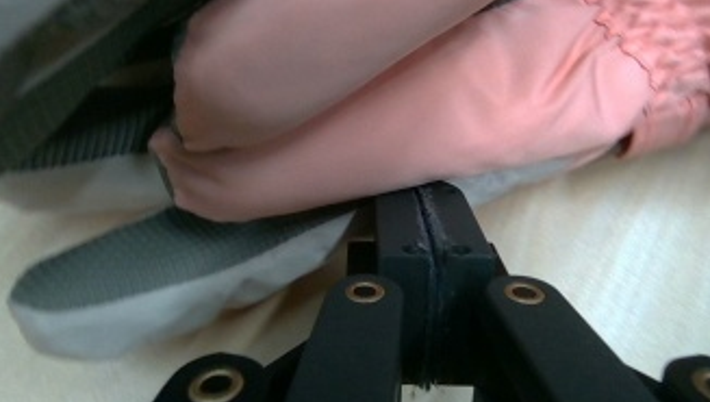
What is the distance between the camera and the pink glove at (435, 66)? [cm] Leave out the unit. -> 9.4
Checking: how far is point (626, 109) from my camera right now? [cm] Leave out the unit. -> 11.3
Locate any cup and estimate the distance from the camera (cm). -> Not in this picture.
Say which is more distant from the camera: point (248, 201) or point (556, 85). -> point (556, 85)
